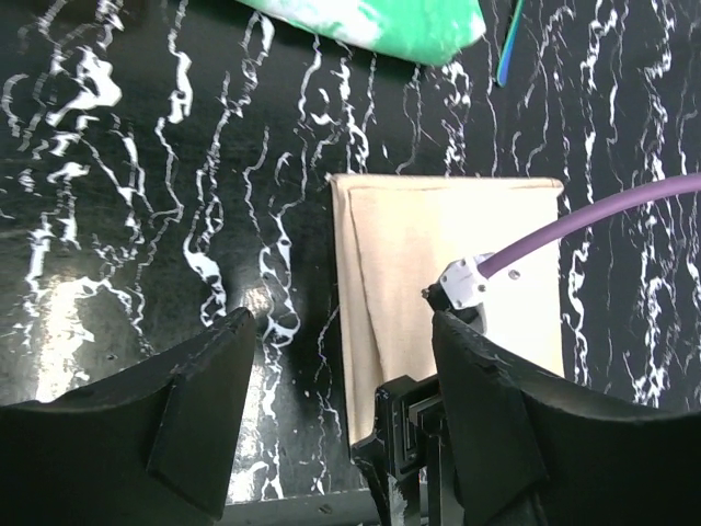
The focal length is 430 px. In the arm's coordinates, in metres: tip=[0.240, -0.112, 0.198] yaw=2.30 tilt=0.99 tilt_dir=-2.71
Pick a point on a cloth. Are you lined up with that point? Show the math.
Cloth: pixel (402, 227)
Spot straight below the gripper: (247, 305)
Error right in the image ≈ 0.127 m
Error up in the image ≈ 0.067 m
Image right, in the arm's axes = (cos(yaw), sin(yaw)) = (cos(2.30), sin(2.30)) = (-0.666, 0.746)
Image up, in the arm's axes = (-sin(yaw), cos(yaw)) = (-0.746, -0.666)
Move = error right × image right + error up × image up = 0.127 × (-0.666, 0.746) + 0.067 × (-0.746, -0.666) = (-0.135, 0.050) m
Target = tip + move = (0.240, -0.112) + (-0.135, 0.050) = (0.105, -0.062) m
Length of the move = √((-0.135)² + 0.050²) = 0.144 m
Lined up (within 0.02 m)? 0.144 ≥ 0.02, so no
